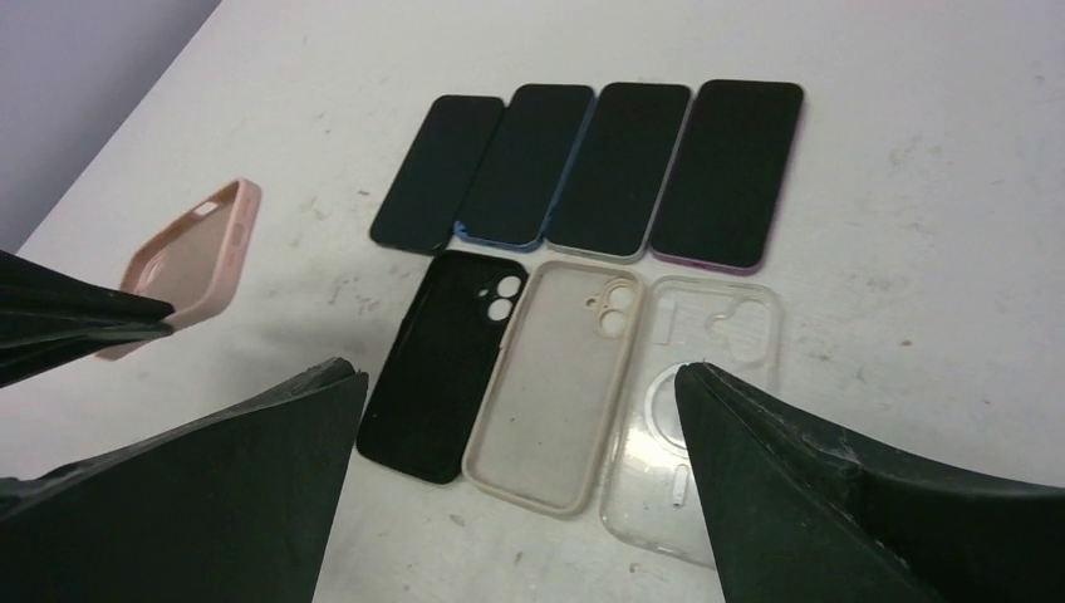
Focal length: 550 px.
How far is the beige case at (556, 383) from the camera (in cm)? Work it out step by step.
Actual size ≈ 15.4 cm
Edge pixels: (517, 502), (596, 265)
Size in pixels = sqrt((596 - 517)^2 + (502 - 265)^2) = 250 px
Distance from the camera = focal length * actual size / size in pixels = 550 * 15.4 / 250 = 33.9 cm
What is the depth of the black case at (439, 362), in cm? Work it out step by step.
Actual size ≈ 15.3 cm
Edge pixels: (402, 472), (477, 255)
Size in pixels = sqrt((477 - 402)^2 + (472 - 255)^2) = 230 px
Distance from the camera = focal length * actual size / size in pixels = 550 * 15.3 / 230 = 36.6 cm
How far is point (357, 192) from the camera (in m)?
0.460
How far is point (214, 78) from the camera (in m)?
0.613
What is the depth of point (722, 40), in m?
0.415
